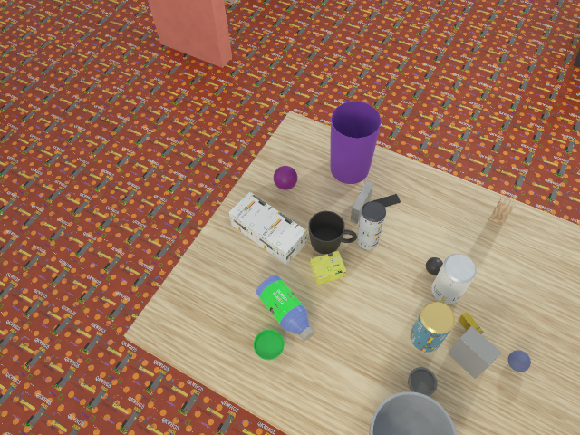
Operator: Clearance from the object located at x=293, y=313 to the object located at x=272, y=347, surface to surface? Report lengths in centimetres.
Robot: about 1.3cm
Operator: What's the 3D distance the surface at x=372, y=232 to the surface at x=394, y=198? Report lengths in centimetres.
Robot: about 18.4cm
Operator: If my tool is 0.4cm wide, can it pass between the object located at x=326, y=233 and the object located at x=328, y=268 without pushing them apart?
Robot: yep
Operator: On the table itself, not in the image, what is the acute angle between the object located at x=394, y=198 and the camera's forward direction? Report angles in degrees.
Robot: about 74°
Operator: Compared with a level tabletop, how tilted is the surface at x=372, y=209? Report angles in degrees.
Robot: about 0°
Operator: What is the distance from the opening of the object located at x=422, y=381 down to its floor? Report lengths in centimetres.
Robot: about 1.0cm
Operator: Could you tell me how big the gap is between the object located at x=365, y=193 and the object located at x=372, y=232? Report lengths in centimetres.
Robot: about 2.4cm
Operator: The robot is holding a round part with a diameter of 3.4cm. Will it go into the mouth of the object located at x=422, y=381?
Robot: yep
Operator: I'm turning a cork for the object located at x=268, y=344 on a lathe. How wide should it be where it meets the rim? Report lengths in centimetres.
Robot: about 6.1cm
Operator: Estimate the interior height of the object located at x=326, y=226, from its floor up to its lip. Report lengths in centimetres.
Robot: about 6.3cm
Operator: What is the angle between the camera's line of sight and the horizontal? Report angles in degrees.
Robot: about 58°
